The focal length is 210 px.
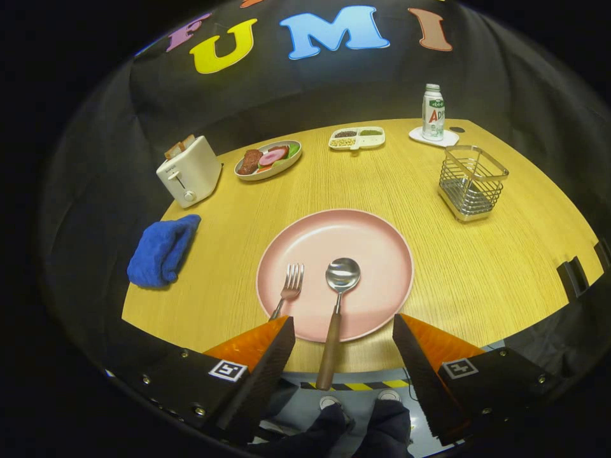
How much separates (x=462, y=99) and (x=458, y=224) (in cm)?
74.9

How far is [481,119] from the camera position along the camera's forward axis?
0.527 meters

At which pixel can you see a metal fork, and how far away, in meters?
(290,287), 0.271 meters

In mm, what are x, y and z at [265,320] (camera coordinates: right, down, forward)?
(-60, 143, 259)

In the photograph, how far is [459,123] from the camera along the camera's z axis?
21.17 inches

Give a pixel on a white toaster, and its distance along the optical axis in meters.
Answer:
[189,170], 0.489 meters

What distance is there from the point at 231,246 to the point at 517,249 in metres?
0.504

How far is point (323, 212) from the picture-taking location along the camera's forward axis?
0.325 meters

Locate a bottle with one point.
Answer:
(434, 112)

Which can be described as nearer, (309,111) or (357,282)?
(357,282)

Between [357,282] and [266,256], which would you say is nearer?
[357,282]

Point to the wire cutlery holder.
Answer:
[472,183]

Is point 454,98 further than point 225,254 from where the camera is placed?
Yes

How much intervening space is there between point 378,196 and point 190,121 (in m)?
0.948

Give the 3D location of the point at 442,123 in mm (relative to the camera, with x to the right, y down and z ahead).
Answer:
(361, -352, 418)

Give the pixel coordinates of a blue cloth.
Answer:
(163, 251)

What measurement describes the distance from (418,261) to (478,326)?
13.4 cm

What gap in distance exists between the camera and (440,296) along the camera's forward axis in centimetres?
20.4

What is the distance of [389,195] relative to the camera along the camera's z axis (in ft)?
1.172

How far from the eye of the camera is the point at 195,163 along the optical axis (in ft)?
1.634

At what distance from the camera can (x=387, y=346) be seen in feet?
0.611

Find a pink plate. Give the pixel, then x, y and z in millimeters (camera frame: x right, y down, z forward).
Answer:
(373, 248), at (93, 31, 277)

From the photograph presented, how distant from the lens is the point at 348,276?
0.255 m
